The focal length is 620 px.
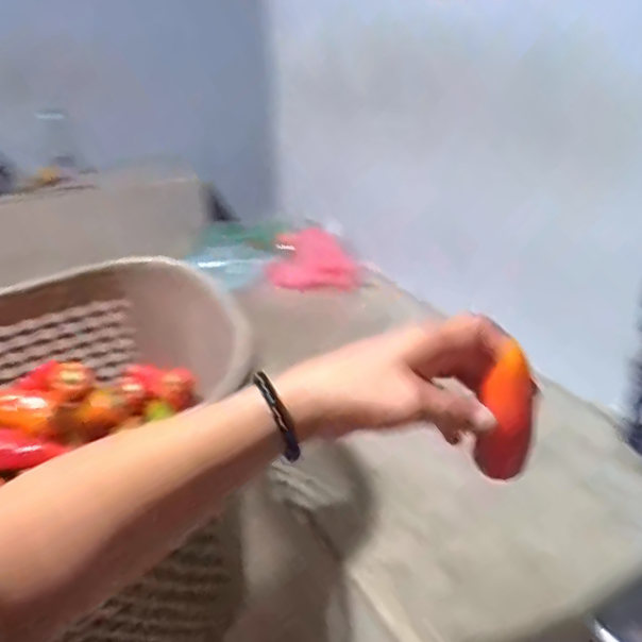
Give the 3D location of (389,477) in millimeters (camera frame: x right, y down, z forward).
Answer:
(81, 186, 736)

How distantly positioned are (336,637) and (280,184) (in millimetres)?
1327

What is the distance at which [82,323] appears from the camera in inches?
28.17

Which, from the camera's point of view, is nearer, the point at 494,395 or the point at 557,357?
the point at 494,395

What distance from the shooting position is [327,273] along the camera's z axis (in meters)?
1.25

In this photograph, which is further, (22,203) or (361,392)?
(22,203)

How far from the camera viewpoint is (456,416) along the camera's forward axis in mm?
349

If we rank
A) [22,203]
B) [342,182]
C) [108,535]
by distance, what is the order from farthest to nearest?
[22,203]
[342,182]
[108,535]

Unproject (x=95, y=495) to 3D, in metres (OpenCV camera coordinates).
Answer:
(-0.116, 0.090, 0.318)

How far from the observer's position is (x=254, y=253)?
1437 mm

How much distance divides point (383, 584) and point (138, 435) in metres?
0.39

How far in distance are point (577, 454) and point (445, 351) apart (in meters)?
0.54

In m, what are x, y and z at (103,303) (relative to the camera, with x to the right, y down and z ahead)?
(-0.250, -0.020, 0.711)

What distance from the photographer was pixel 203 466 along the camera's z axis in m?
0.34

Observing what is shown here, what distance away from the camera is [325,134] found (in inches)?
68.09

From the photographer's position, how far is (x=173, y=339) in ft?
2.51

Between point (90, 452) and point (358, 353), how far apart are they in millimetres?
156

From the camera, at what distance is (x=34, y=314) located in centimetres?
69.0

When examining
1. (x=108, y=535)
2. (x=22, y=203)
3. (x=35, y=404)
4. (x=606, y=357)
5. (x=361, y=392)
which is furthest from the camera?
(x=22, y=203)

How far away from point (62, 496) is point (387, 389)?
17.8 cm

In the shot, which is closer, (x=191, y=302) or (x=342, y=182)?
(x=191, y=302)

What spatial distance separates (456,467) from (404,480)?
63 millimetres

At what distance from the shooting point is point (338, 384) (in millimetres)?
347
